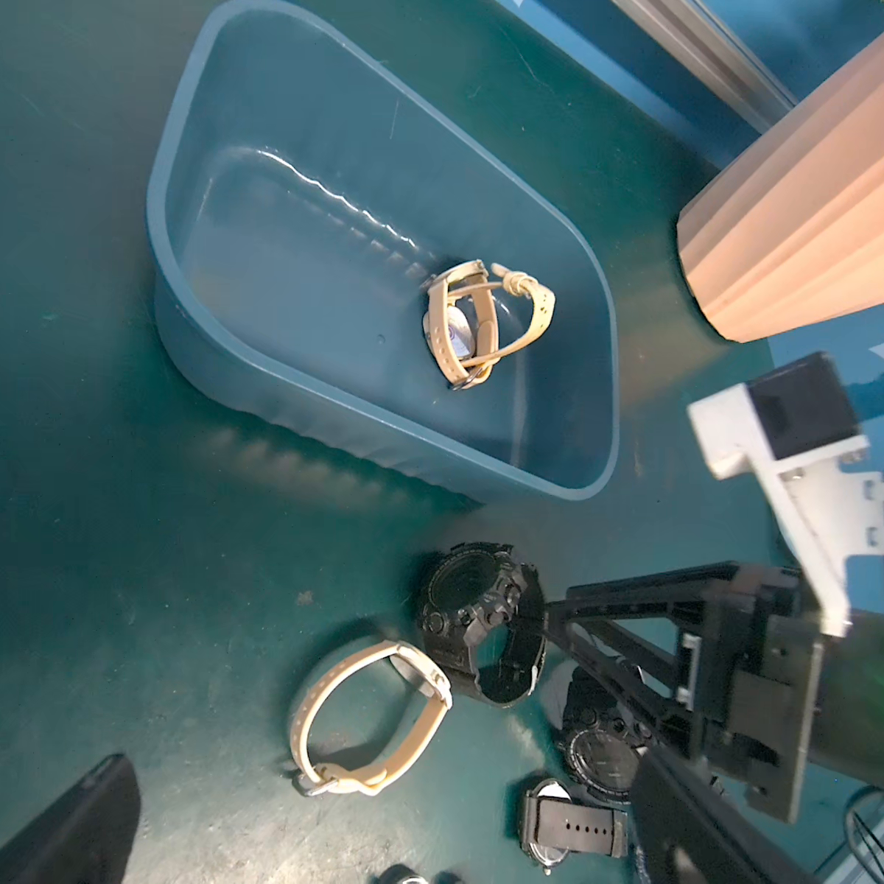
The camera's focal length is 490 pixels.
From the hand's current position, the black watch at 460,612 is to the right.
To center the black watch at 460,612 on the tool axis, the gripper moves 3.3 centimetres right and 6.9 centimetres down.
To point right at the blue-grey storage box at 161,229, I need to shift 7.1 centimetres left and 8.1 centimetres up.
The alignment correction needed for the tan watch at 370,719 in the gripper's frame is 0.8 centimetres left and 11.2 centimetres down.
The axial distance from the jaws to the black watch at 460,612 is 11.1 centimetres.
